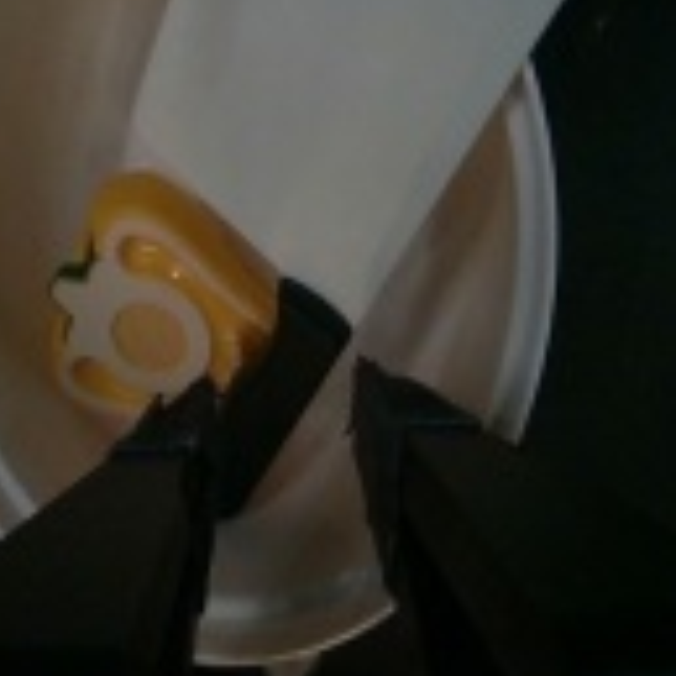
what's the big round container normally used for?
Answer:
holding food or other things
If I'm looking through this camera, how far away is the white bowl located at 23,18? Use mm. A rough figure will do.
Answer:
148 mm
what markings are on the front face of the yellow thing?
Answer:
it has a pale outline with a round ring shape and a yellowish circle inside it.
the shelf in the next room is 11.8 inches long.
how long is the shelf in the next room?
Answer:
the shelf in the next room is 11.8 inches long.
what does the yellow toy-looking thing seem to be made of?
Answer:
shiny plastic, by the look of it
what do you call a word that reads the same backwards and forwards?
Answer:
a palindrome
